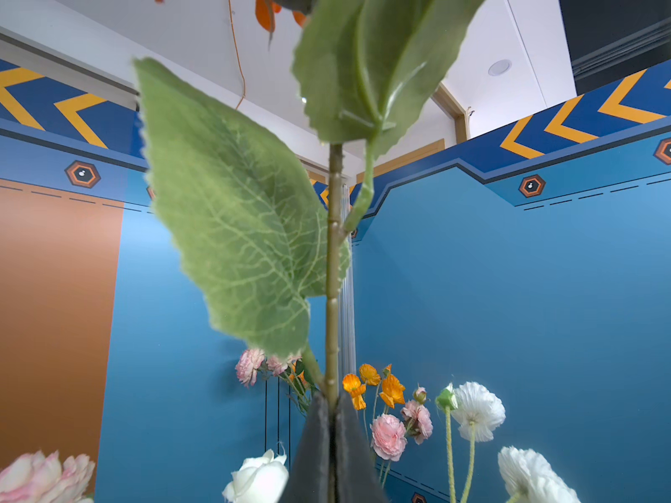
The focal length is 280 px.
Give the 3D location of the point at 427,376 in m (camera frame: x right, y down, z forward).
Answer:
(0.231, 0.293, 0.715)

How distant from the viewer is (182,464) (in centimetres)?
55.3

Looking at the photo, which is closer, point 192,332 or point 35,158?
point 35,158

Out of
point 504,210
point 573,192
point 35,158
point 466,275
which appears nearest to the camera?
point 35,158

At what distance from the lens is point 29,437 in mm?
414

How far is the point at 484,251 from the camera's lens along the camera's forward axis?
649mm

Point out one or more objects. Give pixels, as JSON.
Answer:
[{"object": "ceiling lamp", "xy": [500, 67]}]

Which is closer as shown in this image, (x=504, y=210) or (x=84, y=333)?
(x=84, y=333)

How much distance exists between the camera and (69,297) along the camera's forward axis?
46.0 cm

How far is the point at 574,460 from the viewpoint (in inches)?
20.25

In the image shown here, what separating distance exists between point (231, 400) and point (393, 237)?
0.567 metres

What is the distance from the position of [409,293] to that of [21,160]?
813 millimetres

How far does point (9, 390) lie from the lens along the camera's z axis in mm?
404

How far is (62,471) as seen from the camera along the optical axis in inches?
6.63

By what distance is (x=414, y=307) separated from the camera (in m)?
0.758

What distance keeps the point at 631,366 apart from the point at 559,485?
0.389m

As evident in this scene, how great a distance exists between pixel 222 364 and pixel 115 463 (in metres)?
0.218

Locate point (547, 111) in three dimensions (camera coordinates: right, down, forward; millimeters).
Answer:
(444, -274, 590)
